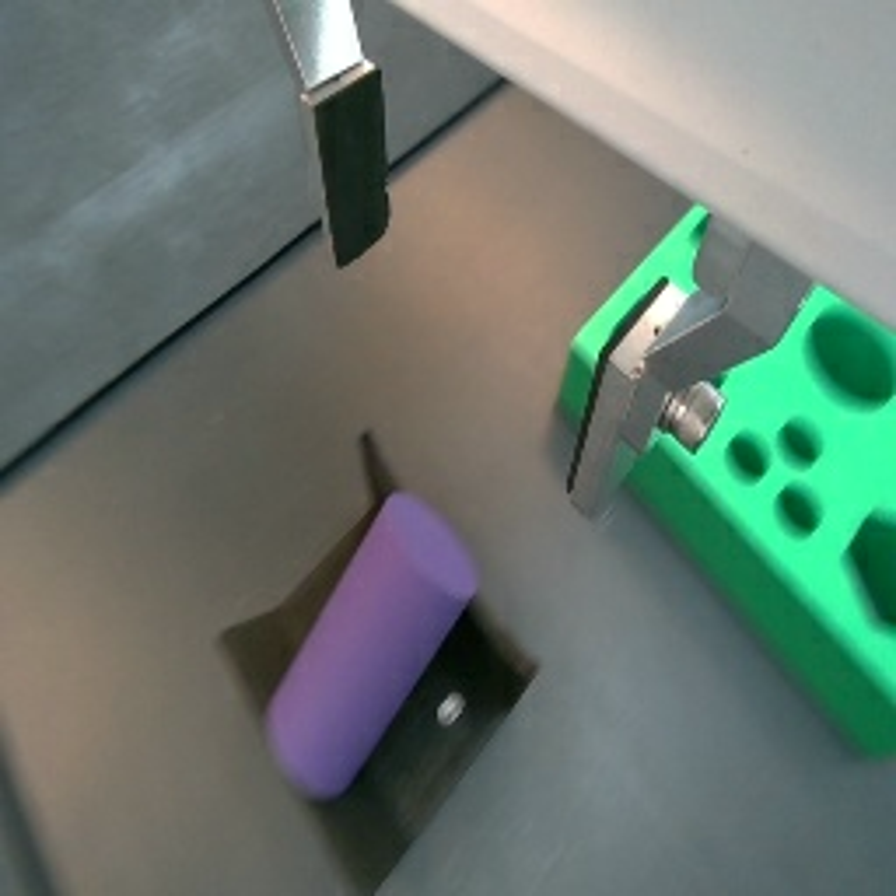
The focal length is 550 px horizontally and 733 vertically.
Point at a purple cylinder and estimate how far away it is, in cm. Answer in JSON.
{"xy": [407, 579], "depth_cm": 22.2}
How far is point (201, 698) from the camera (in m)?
0.300
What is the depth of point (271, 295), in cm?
39.5
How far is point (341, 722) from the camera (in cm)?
23.6
